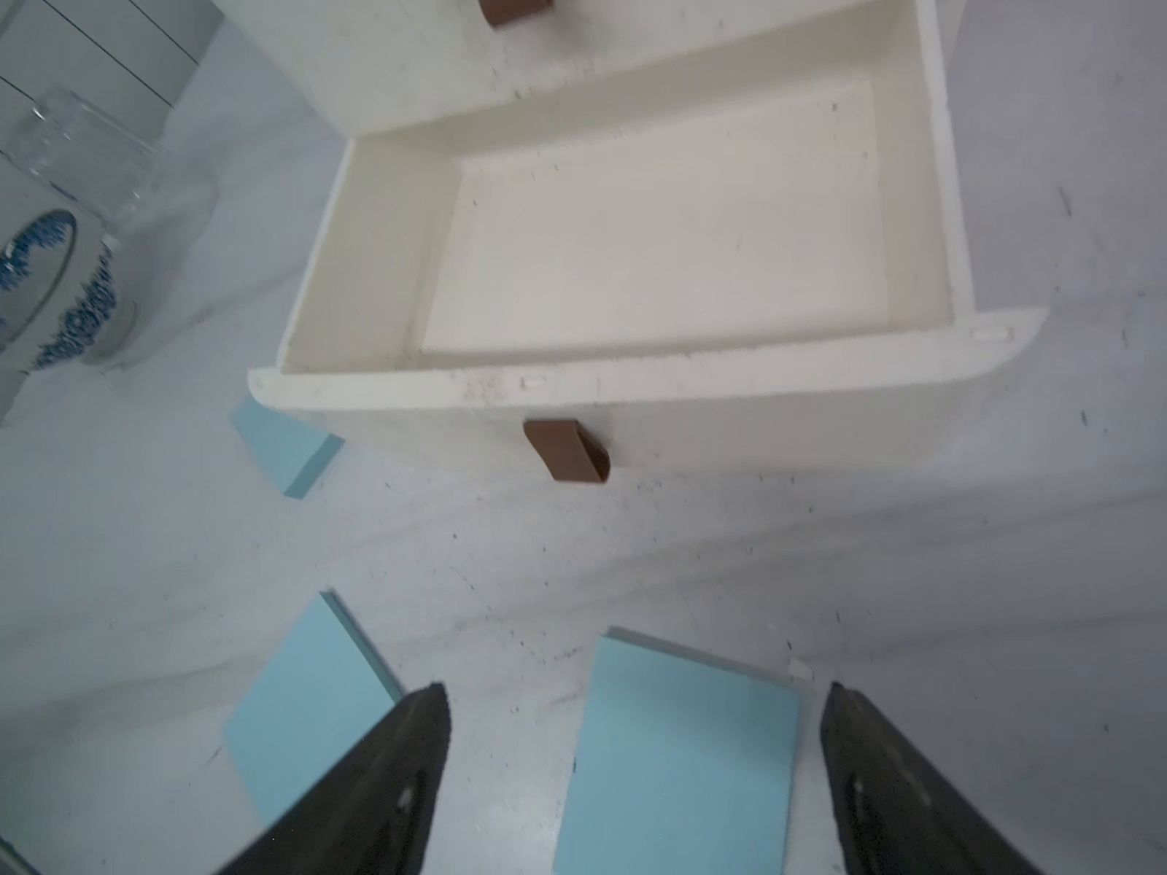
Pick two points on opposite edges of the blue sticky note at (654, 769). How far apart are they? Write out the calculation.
Actual span ≈ 7.8 cm
Edges: (576, 754), (789, 796)
Span in the image = sqrt((789 - 576)^2 + (796 - 754)^2) = 217 px
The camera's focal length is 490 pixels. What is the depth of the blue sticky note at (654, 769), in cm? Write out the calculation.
Depth = focal length * actual span / span in the image = 490 * 7.8 / 217 = 17.6 cm
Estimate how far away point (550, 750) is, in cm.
19.2
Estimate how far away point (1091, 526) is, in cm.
16.0
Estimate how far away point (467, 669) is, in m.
0.214
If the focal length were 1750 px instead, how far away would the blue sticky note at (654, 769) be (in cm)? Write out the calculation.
Depth = focal length * actual span / span in the image = 1750 * 7.8 / 217 = 62.9 cm
